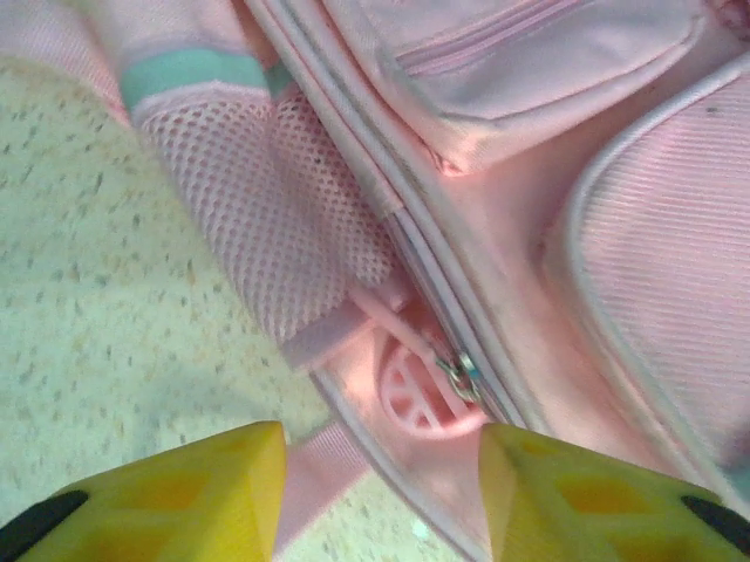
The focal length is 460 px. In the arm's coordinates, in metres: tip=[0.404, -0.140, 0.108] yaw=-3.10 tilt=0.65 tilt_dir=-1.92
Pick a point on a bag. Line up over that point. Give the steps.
Bag: pixel (436, 297)
Going straight down, the gripper lands at: (316, 392)
Offset right in the picture ≈ 0.022 m
Offset up in the picture ≈ 0.033 m
Picture right, in the arm's axes = (cos(yaw), sin(yaw)) = (cos(-3.10), sin(-3.10)) = (-0.999, -0.042)
Picture up, in the arm's axes = (-sin(yaw), cos(yaw)) = (0.042, -0.999)
Move = offset right × picture right + offset up × picture up = 0.022 × (-0.999, -0.042) + 0.033 × (0.042, -0.999) = (-0.021, -0.034) m
Goal = tip + move = (0.404, -0.140) + (-0.021, -0.034) = (0.383, -0.174) m
Distance to move = √((-0.021)² + (-0.034)²) = 0.040 m
Lined up already (within 0.02 m)? 0.040 ≥ 0.02, so no
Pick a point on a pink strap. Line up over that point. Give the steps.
Pink strap: pixel (324, 465)
Going straight down, the gripper lands at: (316, 392)
Offset right in the picture ≈ 0.004 m
Offset up in the picture ≈ -0.028 m
Picture right, in the arm's axes = (cos(yaw), sin(yaw)) = (cos(-3.10), sin(-3.10)) = (-0.999, -0.042)
Picture up, in the arm's axes = (-sin(yaw), cos(yaw)) = (0.042, -0.999)
Move = offset right × picture right + offset up × picture up = 0.004 × (-0.999, -0.042) + (-0.028) × (0.042, -0.999) = (-0.005, 0.028) m
Goal = tip + move = (0.404, -0.140) + (-0.005, 0.028) = (0.399, -0.112) m
Distance to move = √((-0.005)² + 0.028²) = 0.028 m
Lined up already (within 0.02 m)? 0.028 ≥ 0.02, so no
